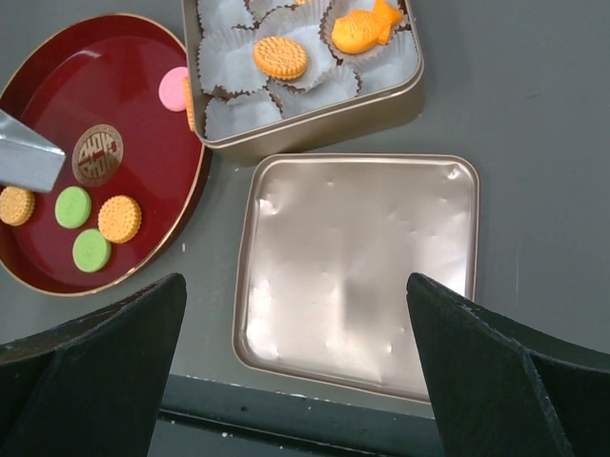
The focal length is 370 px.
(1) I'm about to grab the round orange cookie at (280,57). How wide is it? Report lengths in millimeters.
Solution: About 50 mm
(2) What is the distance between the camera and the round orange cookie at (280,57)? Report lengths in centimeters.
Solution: About 32.7 cm
